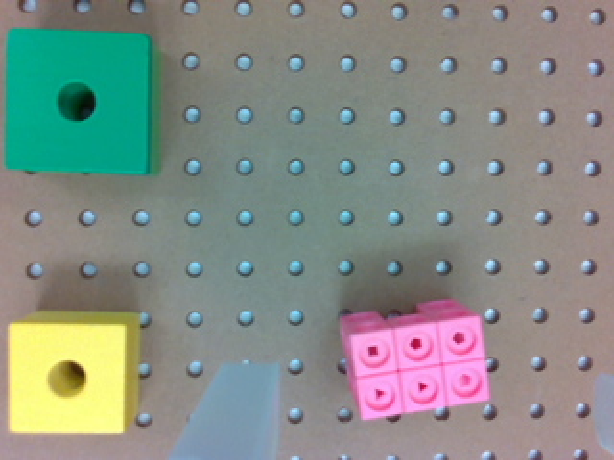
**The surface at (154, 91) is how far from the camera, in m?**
0.271 m

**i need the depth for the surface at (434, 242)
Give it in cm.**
30.0 cm

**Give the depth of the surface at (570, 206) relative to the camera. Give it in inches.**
12.0 in

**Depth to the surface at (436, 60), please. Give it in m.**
0.294 m

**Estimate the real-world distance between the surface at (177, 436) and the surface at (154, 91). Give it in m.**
0.170 m

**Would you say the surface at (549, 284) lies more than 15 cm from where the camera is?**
Yes

